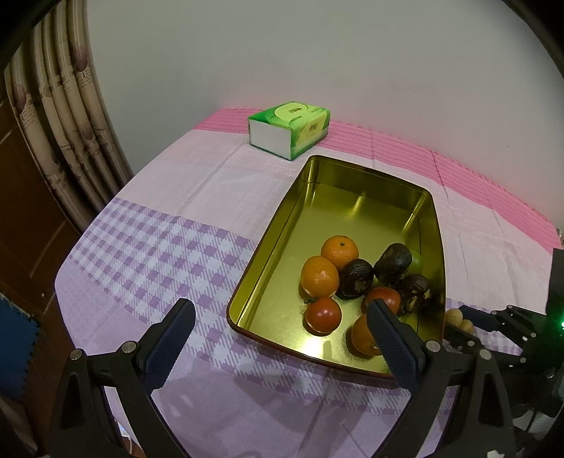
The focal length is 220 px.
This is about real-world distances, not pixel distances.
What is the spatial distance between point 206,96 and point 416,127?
1.864 feet

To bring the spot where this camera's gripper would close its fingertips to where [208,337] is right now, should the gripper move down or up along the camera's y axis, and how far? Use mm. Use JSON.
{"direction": "down", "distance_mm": 56}

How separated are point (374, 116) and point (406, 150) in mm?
111

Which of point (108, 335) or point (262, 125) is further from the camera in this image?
point (262, 125)

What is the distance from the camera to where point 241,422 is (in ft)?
0.438

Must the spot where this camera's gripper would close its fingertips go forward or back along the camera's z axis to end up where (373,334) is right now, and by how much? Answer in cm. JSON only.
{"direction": "back", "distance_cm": 3.3}

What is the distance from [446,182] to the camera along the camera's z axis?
0.333 meters

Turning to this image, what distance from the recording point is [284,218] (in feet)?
0.773

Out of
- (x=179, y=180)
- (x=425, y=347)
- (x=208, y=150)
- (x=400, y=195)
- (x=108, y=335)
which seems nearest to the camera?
(x=425, y=347)

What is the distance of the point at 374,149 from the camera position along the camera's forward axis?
0.383 m

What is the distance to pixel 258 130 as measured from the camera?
0.342 meters

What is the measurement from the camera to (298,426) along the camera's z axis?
0.132 meters

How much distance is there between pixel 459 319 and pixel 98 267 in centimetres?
43.6

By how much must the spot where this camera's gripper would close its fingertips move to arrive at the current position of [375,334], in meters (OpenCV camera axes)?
(0.048, 0.013, -0.035)

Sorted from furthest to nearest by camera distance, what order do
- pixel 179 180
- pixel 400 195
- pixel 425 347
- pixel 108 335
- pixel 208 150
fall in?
pixel 208 150 → pixel 179 180 → pixel 400 195 → pixel 108 335 → pixel 425 347

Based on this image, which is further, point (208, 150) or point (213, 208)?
point (208, 150)

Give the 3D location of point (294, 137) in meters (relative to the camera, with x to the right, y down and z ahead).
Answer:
(0.022, -0.161, 0.317)

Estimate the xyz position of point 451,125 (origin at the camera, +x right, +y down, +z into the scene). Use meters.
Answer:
(0.397, -0.265, 0.337)

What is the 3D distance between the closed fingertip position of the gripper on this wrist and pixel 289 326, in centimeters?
7.3

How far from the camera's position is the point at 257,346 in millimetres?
176

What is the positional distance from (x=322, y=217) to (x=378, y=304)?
177mm

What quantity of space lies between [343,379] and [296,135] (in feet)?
1.088

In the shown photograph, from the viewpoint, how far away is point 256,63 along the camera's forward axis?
0.398m

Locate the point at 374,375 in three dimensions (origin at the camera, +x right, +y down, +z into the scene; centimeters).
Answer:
(6.5, 9.3, 11.9)

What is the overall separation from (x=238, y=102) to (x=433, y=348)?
0.631 m

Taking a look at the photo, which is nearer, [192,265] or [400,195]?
[192,265]

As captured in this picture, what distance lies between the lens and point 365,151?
0.377 meters
